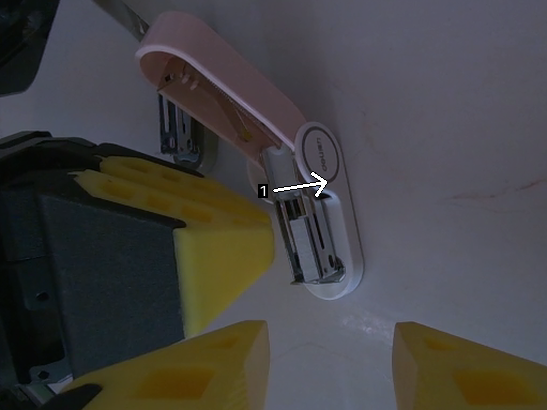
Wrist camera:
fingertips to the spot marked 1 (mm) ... 68
